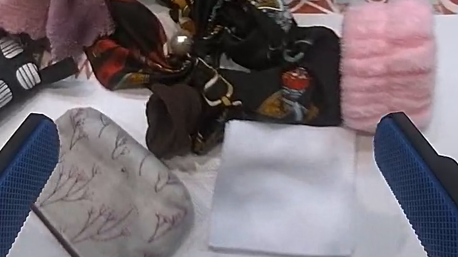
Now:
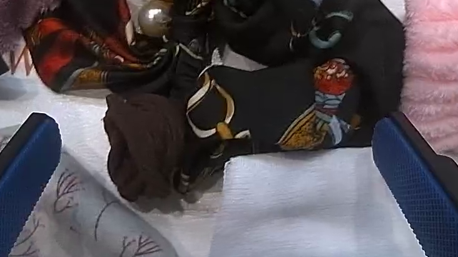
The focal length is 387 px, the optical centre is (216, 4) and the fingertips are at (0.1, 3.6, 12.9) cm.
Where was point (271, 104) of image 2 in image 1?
[254, 88]
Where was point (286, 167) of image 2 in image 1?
[264, 130]
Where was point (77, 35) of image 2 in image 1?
[129, 50]
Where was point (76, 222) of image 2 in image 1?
[126, 165]
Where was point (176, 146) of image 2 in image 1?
[196, 114]
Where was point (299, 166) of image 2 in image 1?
[273, 131]
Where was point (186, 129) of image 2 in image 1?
[202, 103]
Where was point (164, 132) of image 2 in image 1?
[189, 105]
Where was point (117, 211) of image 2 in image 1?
[153, 159]
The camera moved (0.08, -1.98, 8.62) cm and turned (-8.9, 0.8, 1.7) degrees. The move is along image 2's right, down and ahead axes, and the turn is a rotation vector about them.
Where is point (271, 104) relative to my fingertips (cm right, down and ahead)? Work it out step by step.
Same point in image 1: (254, 88)
Lens distortion: small
Corrected for the turn = (254, 88) rotated by (8.9, -0.8, -1.7) degrees = (249, 26)
Disparity in y = 26 - 104 = -78 px
Pixels from centre = 26 - 4 = 22 px
Depth = (focal length · move down - pixels from centre · move ahead) / disparity = (387 · (-1.98) - 22 · 8.62) / (-78) = (-766.26 - 189.64) / (-78) = -955.9 / (-78) = 12.3 cm
Right of the camera = (x - centre x) · depth / focal length = (271 - 216) · 12.3 / 387 = 1.7 cm
Down from the camera = (y - centre y) · depth / focal length = (104 - 4) · 12.3 / 387 = 3.2 cm
From the fingertips = (right, down, depth) - fingertips = (1.7, 3.2, 12.3) - (0.1, 3.6, 12.9) = (1.6, -0.4, -0.6) cm
Between the fingers? yes
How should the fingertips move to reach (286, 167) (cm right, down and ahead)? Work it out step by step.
Same point in image 1: (264, 130)
Lens distortion: significant, but it mostly cancels in the depth
Corrected for the turn = (264, 130) rotated by (8.9, -0.8, -1.7) degrees = (260, 65)
Disparity in y = 65 - 167 = -102 px
Pixels from centre = 65 - 4 = 61 px
Depth = (focal length · move down - pixels from centre · move ahead) / disparity = (387 · (-1.98) - 61 · 8.62) / (-102) = (-766.26 - 525.82) / (-102) = -1292.08 / (-102) = 12.7 cm
Right of the camera ≈ 2.5 cm
Down from the camera ≈ 5.7 cm
From the fingertips = (right, down, depth) - fingertips = (2.5, 5.7, 12.7) - (0.1, 3.6, 12.9) = (2.4, 2.1, -0.2) cm
Between the fingers? no
